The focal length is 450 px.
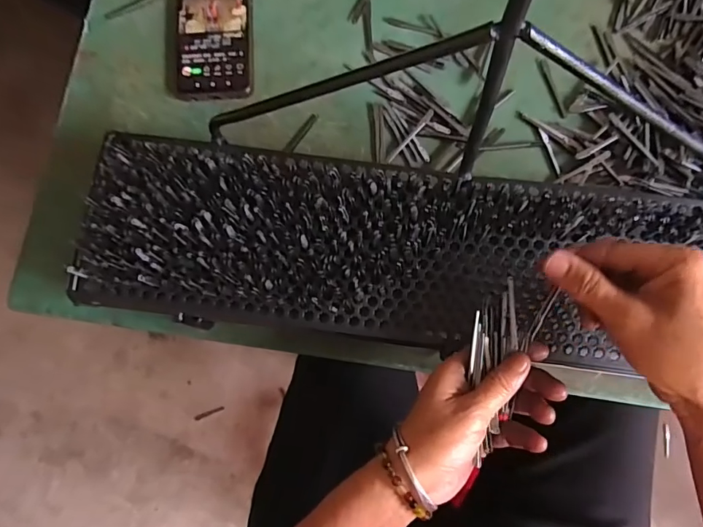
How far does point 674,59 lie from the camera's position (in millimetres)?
435

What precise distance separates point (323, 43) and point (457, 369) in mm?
368

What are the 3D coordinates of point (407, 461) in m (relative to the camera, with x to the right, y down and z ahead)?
(0.034, 0.121, 0.260)

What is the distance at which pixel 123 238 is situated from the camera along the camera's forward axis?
1.228 ft

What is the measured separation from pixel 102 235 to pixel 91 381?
876 mm

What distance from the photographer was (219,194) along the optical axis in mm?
371

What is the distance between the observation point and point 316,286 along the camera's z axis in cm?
35.6

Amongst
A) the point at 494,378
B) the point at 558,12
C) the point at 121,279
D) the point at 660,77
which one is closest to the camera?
the point at 494,378

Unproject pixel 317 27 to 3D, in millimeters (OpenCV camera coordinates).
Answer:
(-30, -239, 499)

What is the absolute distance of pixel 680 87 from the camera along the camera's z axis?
0.417 meters

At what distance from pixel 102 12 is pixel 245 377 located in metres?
0.733

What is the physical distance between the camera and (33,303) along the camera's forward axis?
0.455 m

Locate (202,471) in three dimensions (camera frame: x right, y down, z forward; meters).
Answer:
(-0.322, 0.463, 1.000)

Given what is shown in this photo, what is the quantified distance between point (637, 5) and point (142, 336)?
106.3 cm

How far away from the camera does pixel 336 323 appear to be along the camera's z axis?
0.351 meters

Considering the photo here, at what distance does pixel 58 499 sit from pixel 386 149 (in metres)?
1.088

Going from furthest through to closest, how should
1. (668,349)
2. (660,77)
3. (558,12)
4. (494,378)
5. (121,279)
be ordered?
(558,12)
(660,77)
(121,279)
(494,378)
(668,349)

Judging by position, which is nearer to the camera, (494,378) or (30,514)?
(494,378)

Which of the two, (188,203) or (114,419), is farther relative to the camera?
(114,419)

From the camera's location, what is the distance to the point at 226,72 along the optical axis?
0.490 meters

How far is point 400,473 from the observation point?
260mm

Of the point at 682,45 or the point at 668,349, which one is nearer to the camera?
the point at 668,349

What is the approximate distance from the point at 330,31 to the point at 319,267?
11.18 inches
